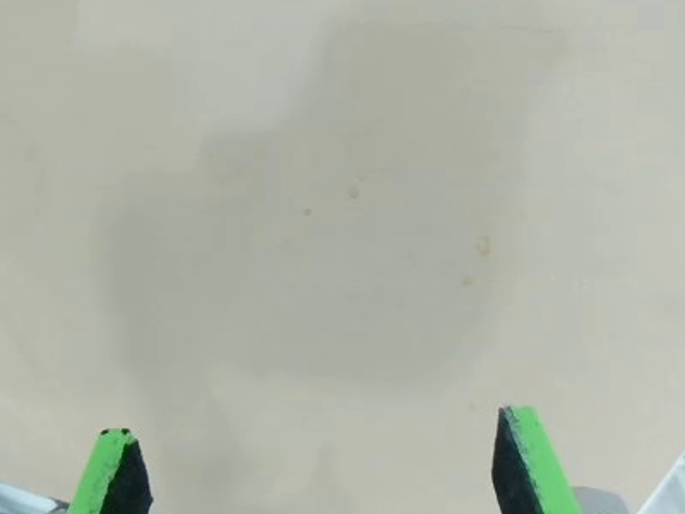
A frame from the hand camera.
How far from point (675, 16) is point (586, 201) in metres? Leave out the unit.
0.116

What distance separates point (531, 434) from the camera in metres? Leave out the unit.
0.117

Tell me whether point (423, 280) is closer to the camera than point (96, 492). Write 1 for yes and 0 for no.
0

What's the distance from my viewpoint to point (95, 293) in metres? Leave out the unit.
0.342

How far would I have to move to get from point (598, 352) to point (423, 280) in a straight line in metres? Leave out the unit.
0.125

I'd like the distance from the camera to point (586, 201). Use metres. Leave out the unit.
0.325

